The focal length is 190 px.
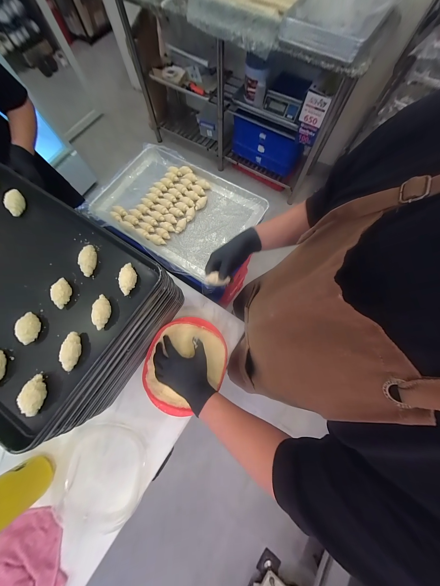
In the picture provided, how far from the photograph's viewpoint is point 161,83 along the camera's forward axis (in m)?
1.72

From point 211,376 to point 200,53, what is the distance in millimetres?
2322

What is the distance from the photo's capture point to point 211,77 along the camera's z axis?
1.49 m

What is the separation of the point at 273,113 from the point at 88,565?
238.5 centimetres

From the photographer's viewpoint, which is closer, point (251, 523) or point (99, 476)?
point (99, 476)

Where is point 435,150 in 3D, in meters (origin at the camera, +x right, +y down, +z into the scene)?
(0.200, -0.132, 0.172)

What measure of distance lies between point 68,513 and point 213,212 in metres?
0.99

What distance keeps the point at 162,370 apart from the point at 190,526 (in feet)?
4.90

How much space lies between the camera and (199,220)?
0.73 metres

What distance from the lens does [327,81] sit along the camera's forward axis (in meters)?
1.06

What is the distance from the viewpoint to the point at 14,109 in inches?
27.42

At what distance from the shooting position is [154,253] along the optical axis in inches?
25.42

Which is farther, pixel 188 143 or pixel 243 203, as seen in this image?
pixel 188 143

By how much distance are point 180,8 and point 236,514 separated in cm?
321.9

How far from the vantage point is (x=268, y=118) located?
147.9 cm

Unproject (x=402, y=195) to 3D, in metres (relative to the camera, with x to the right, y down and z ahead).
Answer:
(0.174, -0.093, 0.177)

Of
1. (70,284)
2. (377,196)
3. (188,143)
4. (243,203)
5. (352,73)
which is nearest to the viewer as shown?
(377,196)

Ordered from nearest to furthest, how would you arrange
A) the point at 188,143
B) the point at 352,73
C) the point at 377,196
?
the point at 377,196
the point at 352,73
the point at 188,143

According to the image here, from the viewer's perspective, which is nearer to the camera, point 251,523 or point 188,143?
point 251,523

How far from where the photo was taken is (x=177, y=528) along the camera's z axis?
46.29 inches

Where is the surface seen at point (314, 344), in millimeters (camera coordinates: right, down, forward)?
(115, 63, 224)

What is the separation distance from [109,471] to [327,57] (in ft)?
6.01

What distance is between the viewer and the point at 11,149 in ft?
2.03
